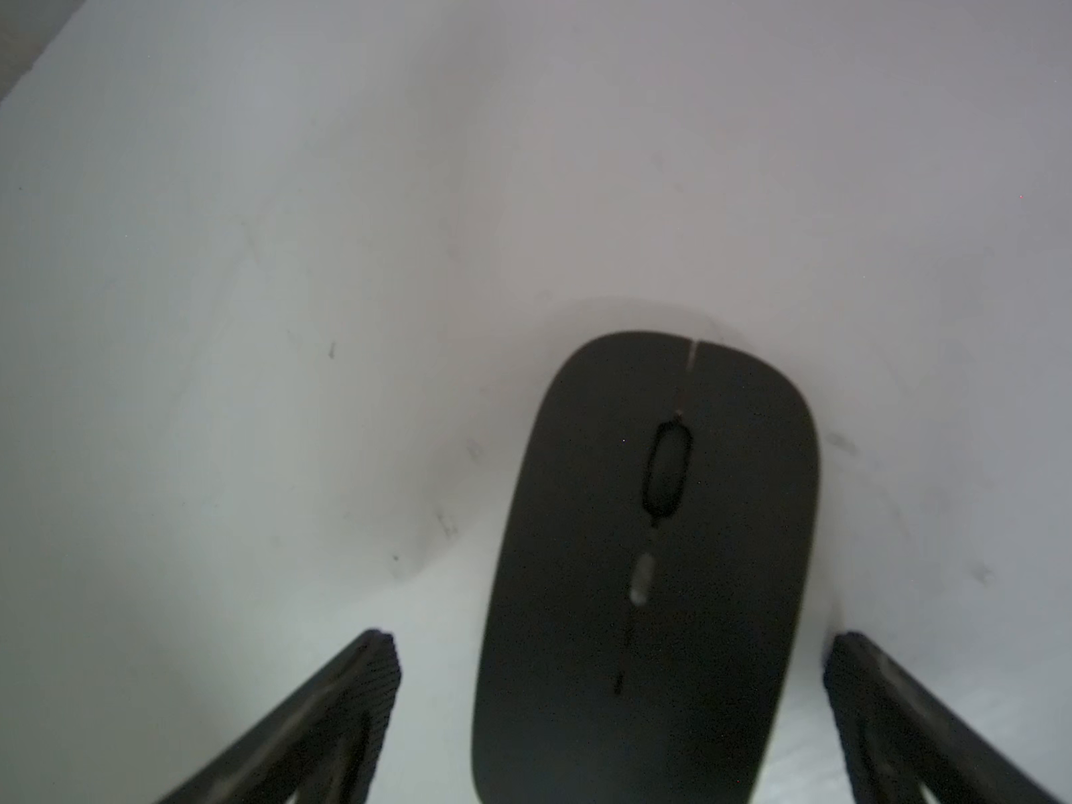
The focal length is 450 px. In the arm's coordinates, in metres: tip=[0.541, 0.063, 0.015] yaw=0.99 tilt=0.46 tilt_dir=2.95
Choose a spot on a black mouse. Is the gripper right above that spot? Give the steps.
Black mouse: pixel (653, 571)
Going straight down, the gripper lands at: (604, 656)
Offset right in the image ~ 0.011 m
Offset up in the image ~ 0.022 m
Image right, in the arm's axes = (cos(yaw), sin(yaw)) = (cos(0.99), sin(0.99)) = (0.549, 0.836)
Image up, in the arm's axes = (-sin(yaw), cos(yaw)) = (-0.836, 0.549)
Move = offset right * image right + offset up * image up = 0.011 * (0.549, 0.836) + 0.022 * (-0.836, 0.549) = (-0.012, 0.021) m
New position = tip + move = (0.541, 0.063) + (-0.012, 0.021) = (0.529, 0.084) m
Distance to move = sqrt((-0.012)**2 + 0.021**2) = 0.024 m
Lined up (within 0.02 m)? 0.024 >= 0.02, so no
